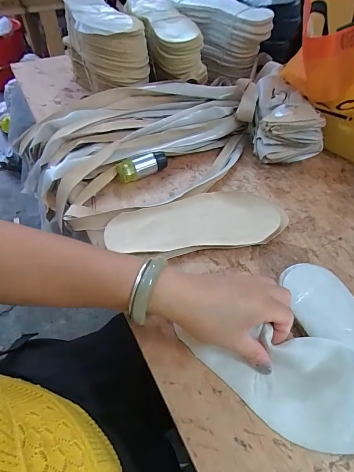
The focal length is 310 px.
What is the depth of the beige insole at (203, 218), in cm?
43.5
